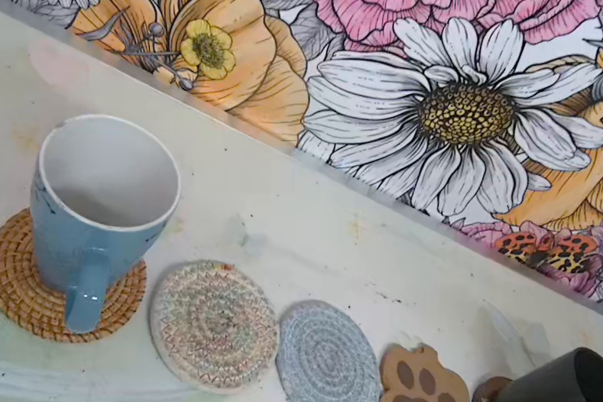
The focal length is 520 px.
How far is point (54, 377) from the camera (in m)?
0.33
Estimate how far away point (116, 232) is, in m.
0.29
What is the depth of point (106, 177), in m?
0.35
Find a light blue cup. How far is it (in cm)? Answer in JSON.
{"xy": [108, 183], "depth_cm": 35.5}
